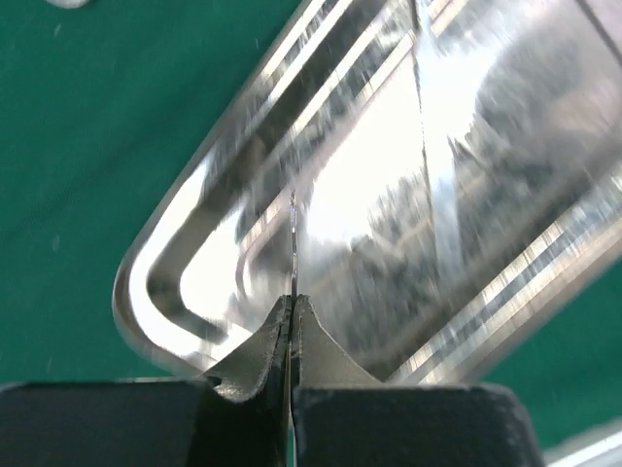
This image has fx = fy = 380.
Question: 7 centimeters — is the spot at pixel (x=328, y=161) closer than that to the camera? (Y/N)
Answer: N

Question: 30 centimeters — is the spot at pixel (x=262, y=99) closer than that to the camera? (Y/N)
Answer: Y

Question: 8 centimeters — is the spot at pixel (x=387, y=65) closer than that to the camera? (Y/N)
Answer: N

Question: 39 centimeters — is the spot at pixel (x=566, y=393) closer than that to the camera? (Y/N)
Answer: Y

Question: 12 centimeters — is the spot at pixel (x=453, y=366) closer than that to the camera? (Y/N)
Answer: N

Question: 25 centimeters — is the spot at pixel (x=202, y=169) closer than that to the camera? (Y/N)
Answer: Y

